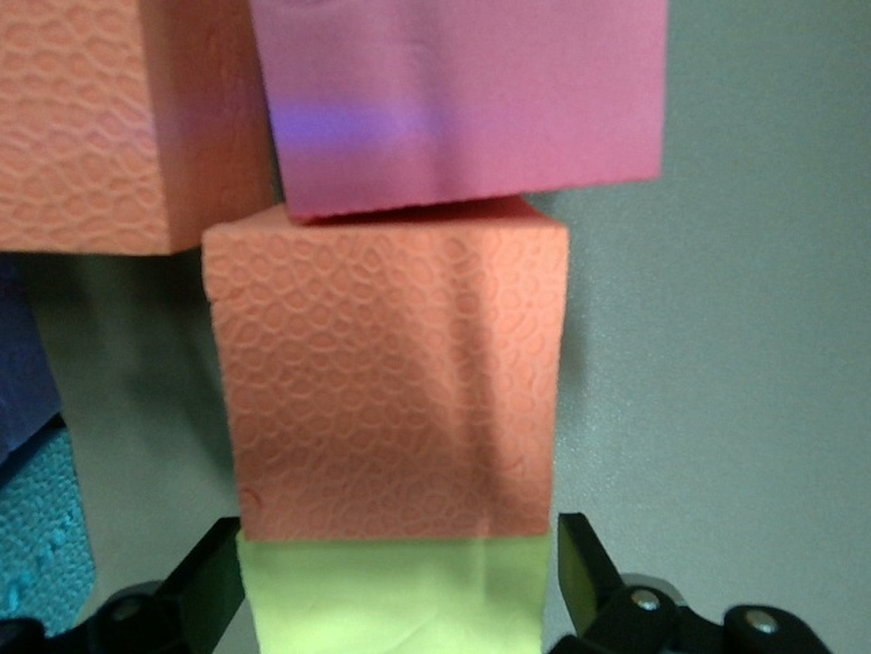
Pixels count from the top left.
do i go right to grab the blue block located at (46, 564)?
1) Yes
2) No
2
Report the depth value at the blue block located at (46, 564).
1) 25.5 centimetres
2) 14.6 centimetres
2
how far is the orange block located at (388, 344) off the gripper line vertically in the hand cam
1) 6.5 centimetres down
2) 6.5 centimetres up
2
